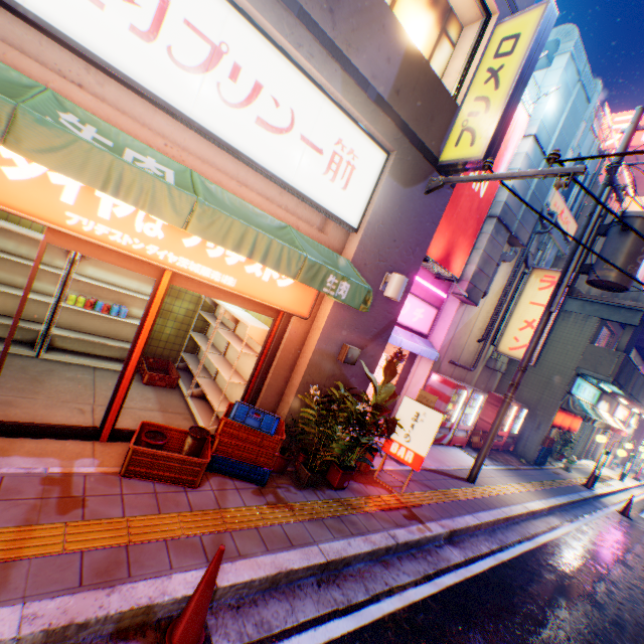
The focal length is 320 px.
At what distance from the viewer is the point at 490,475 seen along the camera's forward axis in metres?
9.46

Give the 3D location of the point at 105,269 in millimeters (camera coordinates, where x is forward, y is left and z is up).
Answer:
(6082, 4096, 998)

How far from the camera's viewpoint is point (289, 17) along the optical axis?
3.68 m

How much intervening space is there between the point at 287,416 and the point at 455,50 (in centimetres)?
723

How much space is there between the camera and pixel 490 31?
5.45 m

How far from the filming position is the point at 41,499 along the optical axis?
307cm

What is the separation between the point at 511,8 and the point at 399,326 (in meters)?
7.09

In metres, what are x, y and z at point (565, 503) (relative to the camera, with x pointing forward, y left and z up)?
(10.02, -7.56, -5.65)

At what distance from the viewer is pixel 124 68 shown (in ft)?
10.2

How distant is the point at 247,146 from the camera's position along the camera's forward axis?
3.92 m

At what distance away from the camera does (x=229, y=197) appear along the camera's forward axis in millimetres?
3857

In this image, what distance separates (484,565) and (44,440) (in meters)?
6.71

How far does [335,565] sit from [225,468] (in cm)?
186

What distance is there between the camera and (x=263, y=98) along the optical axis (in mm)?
3873

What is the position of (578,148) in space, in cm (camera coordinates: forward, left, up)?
(1138, -905, 613)

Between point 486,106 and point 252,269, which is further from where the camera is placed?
point 486,106

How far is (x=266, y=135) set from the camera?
4008 mm

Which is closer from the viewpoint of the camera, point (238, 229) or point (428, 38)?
point (238, 229)

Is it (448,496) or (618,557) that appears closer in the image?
(448,496)

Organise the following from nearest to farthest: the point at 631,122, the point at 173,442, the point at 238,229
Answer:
the point at 238,229, the point at 173,442, the point at 631,122

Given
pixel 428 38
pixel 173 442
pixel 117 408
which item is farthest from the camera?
pixel 428 38

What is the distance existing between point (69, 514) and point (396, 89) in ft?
21.4

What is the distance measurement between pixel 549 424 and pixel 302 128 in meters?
14.9
